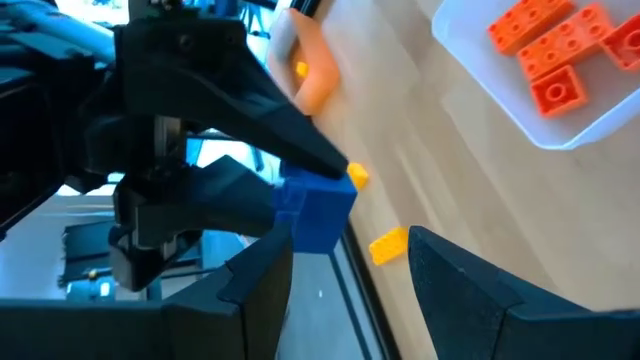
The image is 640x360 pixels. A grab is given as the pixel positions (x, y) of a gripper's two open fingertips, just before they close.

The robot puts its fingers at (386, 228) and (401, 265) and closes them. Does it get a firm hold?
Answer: Yes

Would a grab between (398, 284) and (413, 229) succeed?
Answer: No

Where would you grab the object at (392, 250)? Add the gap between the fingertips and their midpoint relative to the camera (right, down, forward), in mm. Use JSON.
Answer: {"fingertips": [[385, 230], [400, 265]], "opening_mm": 56, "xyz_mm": [101, 92, 467]}

